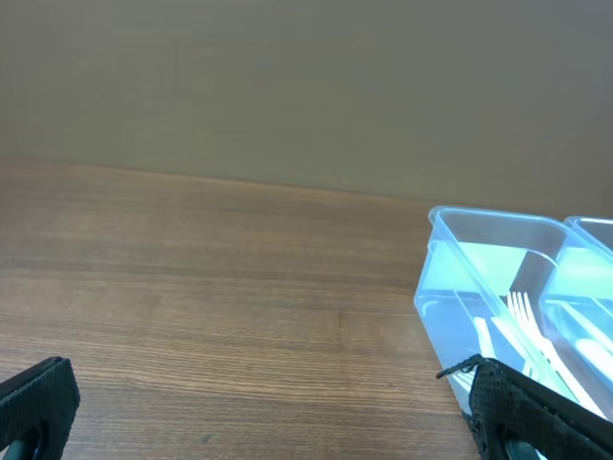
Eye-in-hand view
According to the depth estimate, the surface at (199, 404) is 28.2 centimetres from the camera.
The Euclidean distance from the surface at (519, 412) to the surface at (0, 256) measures 45.4 centimetres.
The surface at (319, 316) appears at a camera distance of 38.5 centimetres.
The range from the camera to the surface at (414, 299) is 43.1 centimetres.
